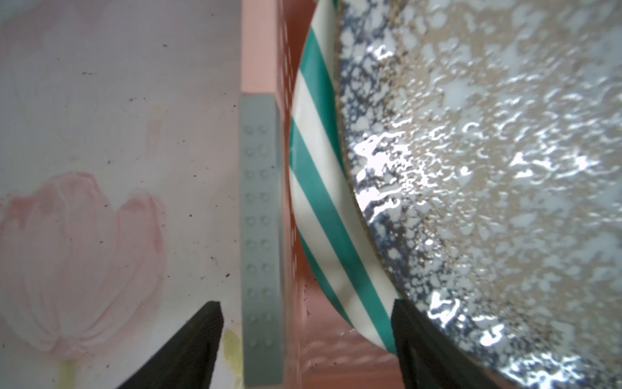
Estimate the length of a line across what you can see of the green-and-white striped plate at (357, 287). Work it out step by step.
Real size ≈ 13.5 cm
Edges: (303, 51), (362, 335)
Size in the image = √((362 − 303)² + (335 − 51)²) = 290 px
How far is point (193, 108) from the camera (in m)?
0.151
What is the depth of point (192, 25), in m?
0.155
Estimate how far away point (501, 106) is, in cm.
9.3
